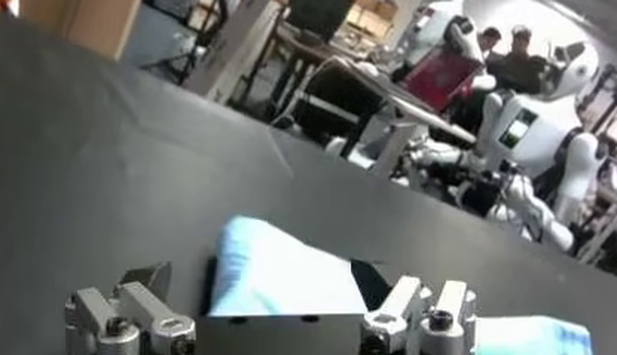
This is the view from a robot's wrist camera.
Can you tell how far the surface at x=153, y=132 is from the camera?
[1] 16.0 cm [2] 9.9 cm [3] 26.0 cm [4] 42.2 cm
4
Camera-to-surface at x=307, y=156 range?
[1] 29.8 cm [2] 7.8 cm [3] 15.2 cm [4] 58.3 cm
4
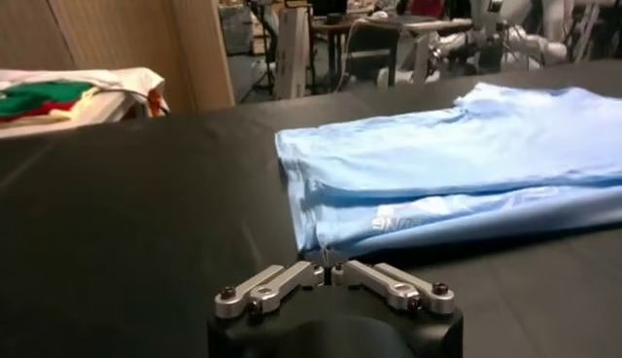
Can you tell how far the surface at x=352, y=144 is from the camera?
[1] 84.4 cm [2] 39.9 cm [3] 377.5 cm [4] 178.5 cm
2
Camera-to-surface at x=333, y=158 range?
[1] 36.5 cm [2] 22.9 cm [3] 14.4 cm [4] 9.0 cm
1
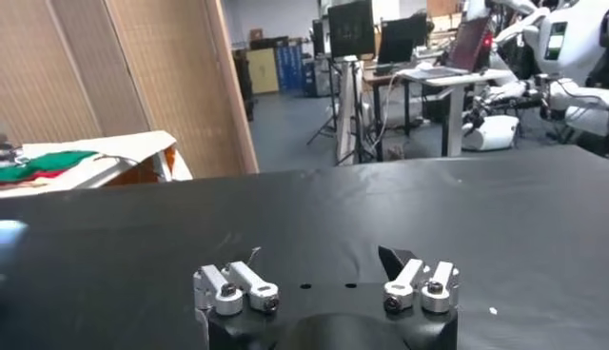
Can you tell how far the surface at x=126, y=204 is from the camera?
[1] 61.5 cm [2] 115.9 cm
1
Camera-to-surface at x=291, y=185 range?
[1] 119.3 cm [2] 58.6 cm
2
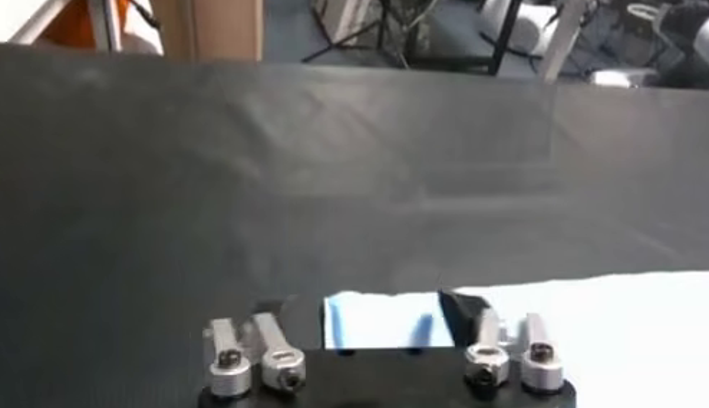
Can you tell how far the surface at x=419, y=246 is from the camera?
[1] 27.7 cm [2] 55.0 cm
1
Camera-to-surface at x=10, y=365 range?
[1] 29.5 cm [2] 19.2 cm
2
